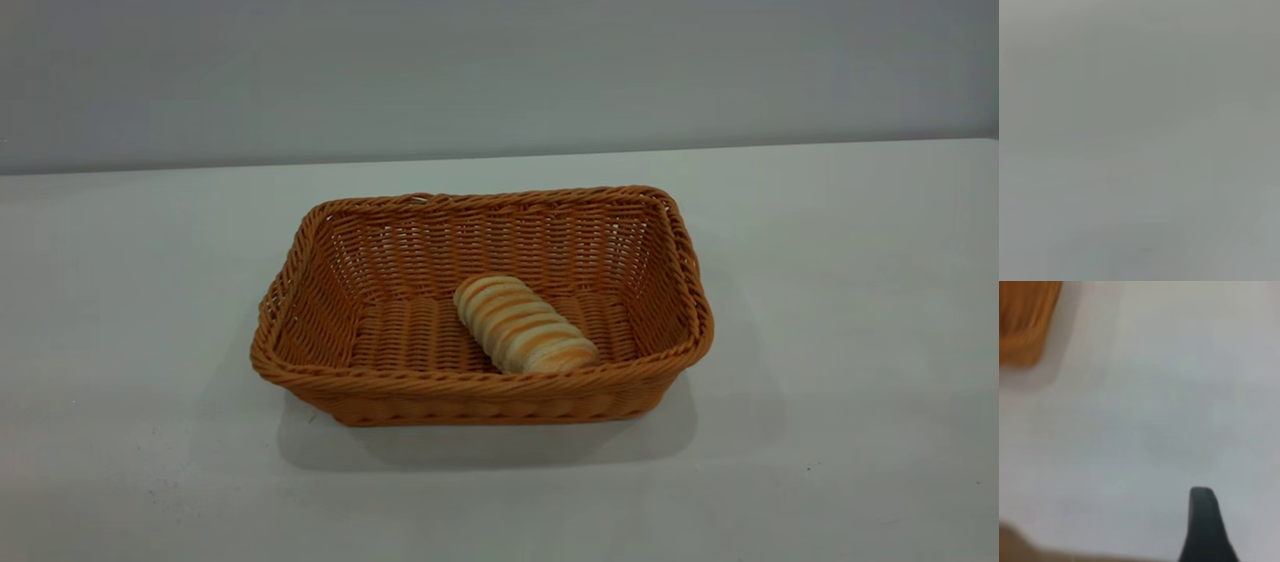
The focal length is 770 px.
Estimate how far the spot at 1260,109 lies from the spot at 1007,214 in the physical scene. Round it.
roughly 15 cm
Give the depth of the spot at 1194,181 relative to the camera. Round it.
roughly 41 cm
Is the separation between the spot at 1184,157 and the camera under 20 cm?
no
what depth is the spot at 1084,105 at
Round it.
roughly 42 cm
